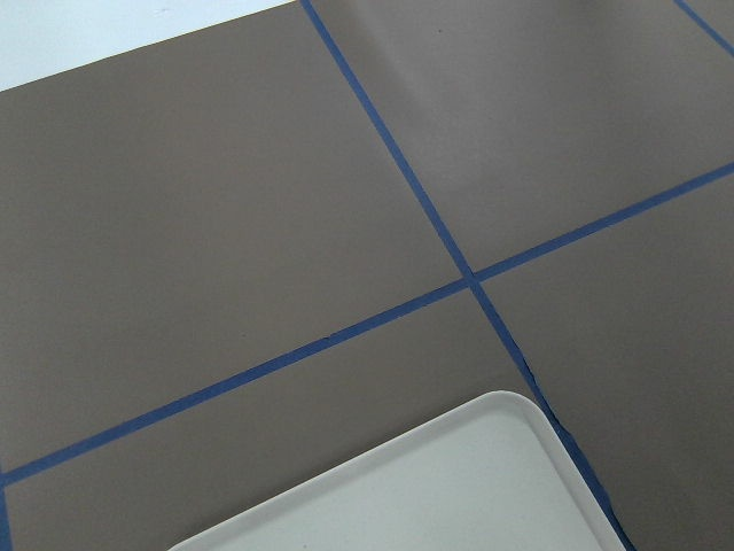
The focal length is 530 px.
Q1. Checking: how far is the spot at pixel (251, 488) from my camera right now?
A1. ~39.0 centimeters

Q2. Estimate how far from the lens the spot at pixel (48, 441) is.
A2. ~40.6 centimeters

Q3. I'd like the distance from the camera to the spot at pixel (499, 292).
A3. ~45.7 centimeters

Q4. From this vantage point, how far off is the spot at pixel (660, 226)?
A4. ~48.5 centimeters

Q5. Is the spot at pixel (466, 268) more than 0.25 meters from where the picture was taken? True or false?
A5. True

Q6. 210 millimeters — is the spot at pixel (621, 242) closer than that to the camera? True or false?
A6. False

